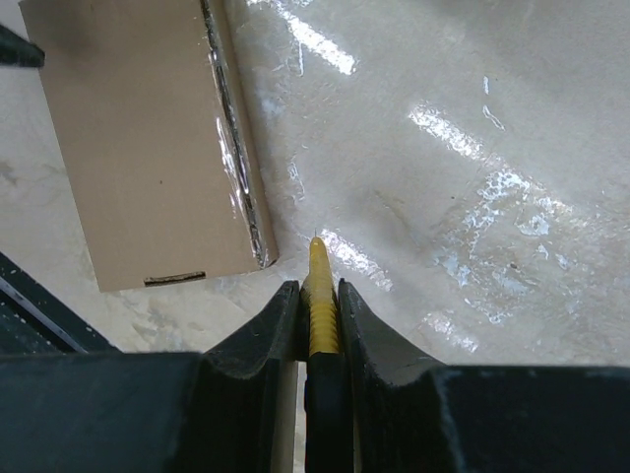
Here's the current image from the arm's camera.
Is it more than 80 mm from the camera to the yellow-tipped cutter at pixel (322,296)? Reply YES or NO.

YES

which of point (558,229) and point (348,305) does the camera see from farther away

Point (558,229)

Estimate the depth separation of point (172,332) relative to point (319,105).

63 mm

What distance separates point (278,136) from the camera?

259 mm

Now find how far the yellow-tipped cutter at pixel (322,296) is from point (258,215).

125 mm

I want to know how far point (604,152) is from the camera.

215 mm

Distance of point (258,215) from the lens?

242 mm

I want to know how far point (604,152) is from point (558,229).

48 mm

